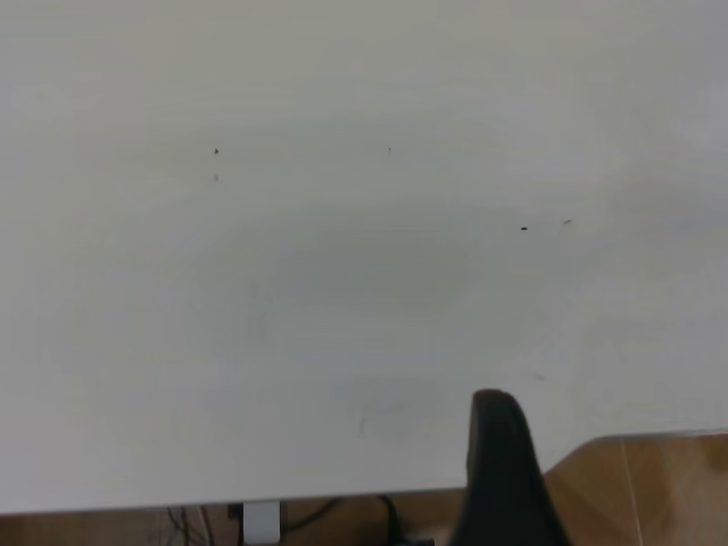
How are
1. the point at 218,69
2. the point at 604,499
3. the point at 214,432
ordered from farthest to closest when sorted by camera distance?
the point at 604,499, the point at 218,69, the point at 214,432

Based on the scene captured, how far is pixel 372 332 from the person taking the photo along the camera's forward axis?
0.43 meters

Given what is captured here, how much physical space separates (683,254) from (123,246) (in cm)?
35.8

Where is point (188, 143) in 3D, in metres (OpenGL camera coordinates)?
(-0.125, 0.094, -0.477)

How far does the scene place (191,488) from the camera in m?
0.40

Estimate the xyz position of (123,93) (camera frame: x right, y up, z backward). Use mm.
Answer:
(-174, 131, -491)

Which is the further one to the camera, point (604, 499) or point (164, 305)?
point (604, 499)

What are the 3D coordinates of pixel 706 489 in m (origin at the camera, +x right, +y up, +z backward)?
(0.639, -0.398, -1.343)

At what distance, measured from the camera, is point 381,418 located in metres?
0.41

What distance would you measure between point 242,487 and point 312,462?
0.137 ft

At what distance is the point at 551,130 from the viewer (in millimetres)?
477

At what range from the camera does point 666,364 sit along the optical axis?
422mm

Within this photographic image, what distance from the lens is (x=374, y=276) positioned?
1.455 feet

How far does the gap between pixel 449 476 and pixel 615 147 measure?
9.63 inches

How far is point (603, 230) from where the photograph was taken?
45.2cm

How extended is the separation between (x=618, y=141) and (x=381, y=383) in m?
0.23

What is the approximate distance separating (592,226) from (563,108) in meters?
0.09

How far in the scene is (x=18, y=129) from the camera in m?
0.48

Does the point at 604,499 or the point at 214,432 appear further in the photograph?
the point at 604,499

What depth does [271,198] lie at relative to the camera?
0.46 metres

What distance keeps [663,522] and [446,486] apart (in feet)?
3.62

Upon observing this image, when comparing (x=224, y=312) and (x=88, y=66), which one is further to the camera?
(x=88, y=66)

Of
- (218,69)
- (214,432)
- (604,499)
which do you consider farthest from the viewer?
(604,499)
